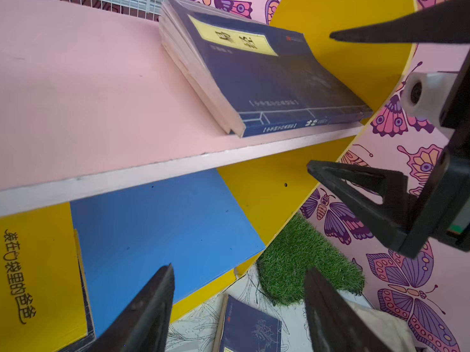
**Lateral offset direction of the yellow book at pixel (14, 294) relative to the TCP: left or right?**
That's left.

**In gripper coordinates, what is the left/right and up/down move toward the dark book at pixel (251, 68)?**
Move the gripper 8 mm right and 71 mm up.

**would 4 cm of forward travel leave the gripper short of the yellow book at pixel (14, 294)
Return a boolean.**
true

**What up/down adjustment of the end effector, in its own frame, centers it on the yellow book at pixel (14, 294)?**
You'd move 97 mm down.

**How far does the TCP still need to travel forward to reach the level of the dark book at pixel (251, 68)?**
About 114 mm, forward only.

